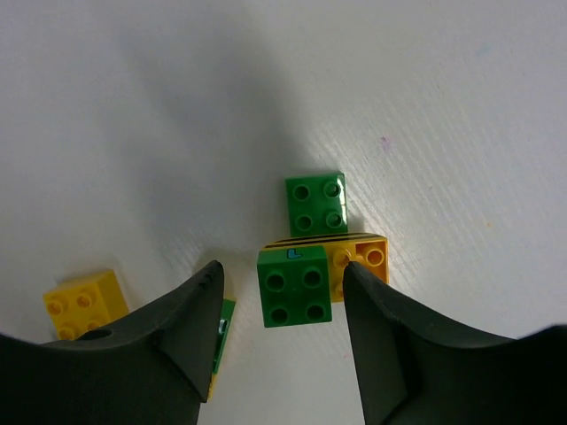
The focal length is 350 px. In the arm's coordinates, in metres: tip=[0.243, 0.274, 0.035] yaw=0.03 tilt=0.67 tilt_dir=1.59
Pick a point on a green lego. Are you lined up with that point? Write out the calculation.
Green lego: at (315, 197)
Going straight down, the gripper lands at: (283, 267)
Offset right in the picture ≈ 0.017 m
Offset up in the picture ≈ 0.027 m
Picture right, in the arm's axes = (cos(yaw), sin(yaw)) = (cos(0.03), sin(0.03)) = (1.000, 0.030)
Picture up, in the arm's axes = (-sin(yaw), cos(yaw)) = (-0.030, 1.000)
Move = offset right × picture right + offset up × picture up = 0.017 × (1.000, 0.030) + 0.027 × (-0.030, 1.000) = (0.016, 0.028) m
Target = tip + move = (0.243, 0.274) + (0.016, 0.028) = (0.259, 0.302) m
Distance to move = √(0.016² + 0.028²) = 0.032 m
Lined up (within 0.02 m)? 0.032 ≥ 0.02, so no
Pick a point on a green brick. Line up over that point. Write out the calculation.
Green brick: at (292, 274)
Going straight down, the gripper lands at: (283, 267)
Offset right in the picture ≈ 0.004 m
Offset up in the picture ≈ -0.003 m
Picture right, in the arm's axes = (cos(yaw), sin(yaw)) = (cos(0.03), sin(0.03)) = (1.000, 0.030)
Picture up, in the arm's axes = (-sin(yaw), cos(yaw)) = (-0.030, 1.000)
Move = offset right × picture right + offset up × picture up = 0.004 × (1.000, 0.030) + (-0.003) × (-0.030, 1.000) = (0.004, -0.003) m
Target = tip + move = (0.243, 0.274) + (0.004, -0.003) = (0.247, 0.271) m
Distance to move = √(0.004² + (-0.003)²) = 0.005 m
Lined up already (within 0.02 m)? 0.005 < 0.02, so yes
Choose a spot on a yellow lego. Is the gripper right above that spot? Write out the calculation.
Yellow lego: at (87, 303)
Going straight down, the gripper lands at: (283, 267)
Offset right in the picture ≈ -0.105 m
Offset up in the picture ≈ -0.029 m
Picture right, in the arm's axes = (cos(yaw), sin(yaw)) = (cos(0.03), sin(0.03)) = (1.000, 0.030)
Picture up, in the arm's axes = (-sin(yaw), cos(yaw)) = (-0.030, 1.000)
Move = offset right × picture right + offset up × picture up = -0.105 × (1.000, 0.030) + (-0.029) × (-0.030, 1.000) = (-0.104, -0.032) m
Target = tip + move = (0.243, 0.274) + (-0.104, -0.032) = (0.139, 0.242) m
Distance to move = √((-0.104)² + (-0.032)²) = 0.109 m
Lined up (within 0.02 m)? 0.109 ≥ 0.02, so no
